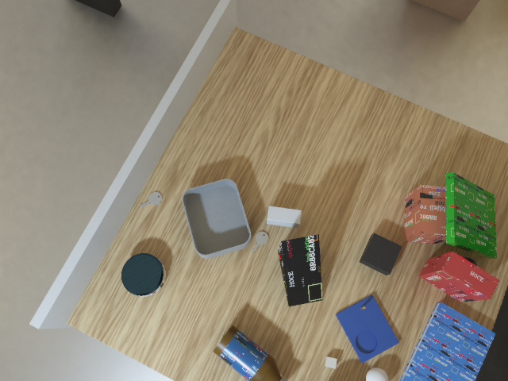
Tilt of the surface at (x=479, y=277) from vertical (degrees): 90°
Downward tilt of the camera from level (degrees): 75°
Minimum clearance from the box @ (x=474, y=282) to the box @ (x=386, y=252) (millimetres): 60 mm
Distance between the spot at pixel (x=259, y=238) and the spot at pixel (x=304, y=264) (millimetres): 131 mm
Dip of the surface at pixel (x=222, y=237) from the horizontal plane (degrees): 0°
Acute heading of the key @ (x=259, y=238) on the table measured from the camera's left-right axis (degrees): 54°
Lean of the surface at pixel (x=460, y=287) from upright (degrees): 0°
